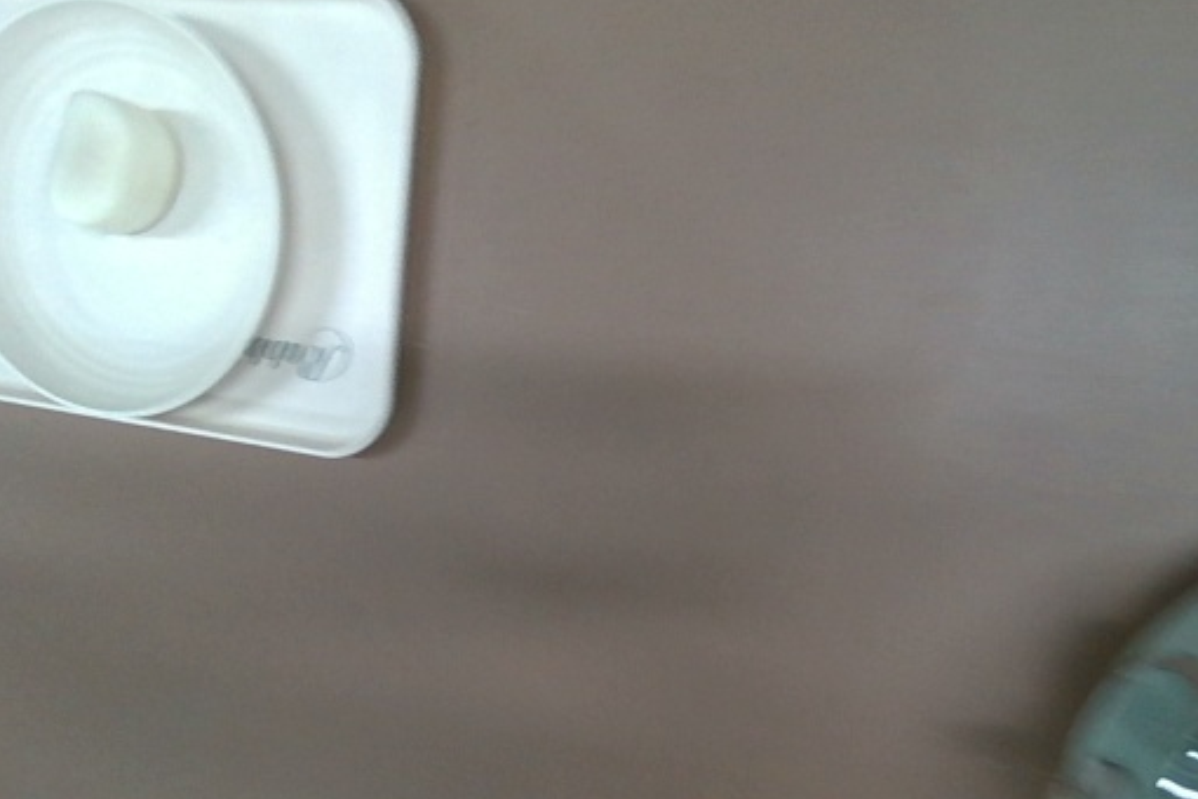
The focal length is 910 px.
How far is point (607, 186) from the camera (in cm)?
40.5
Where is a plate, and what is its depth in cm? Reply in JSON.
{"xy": [24, 245], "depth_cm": 47.6}
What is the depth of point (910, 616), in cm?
40.8
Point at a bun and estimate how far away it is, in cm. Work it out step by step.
Location: (111, 158)
Endpoints: (98, 232), (133, 107)
Apparent size = sqrt((133 - 98)^2 + (232 - 107)^2) = 130 px
Real size: about 6.0 cm
Depth = focal length * real size / apparent size = 910 * 6.0 / 130 = 42.0 cm
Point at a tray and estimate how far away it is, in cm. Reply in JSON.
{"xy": [369, 222], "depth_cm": 43.0}
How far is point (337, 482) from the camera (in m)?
0.46
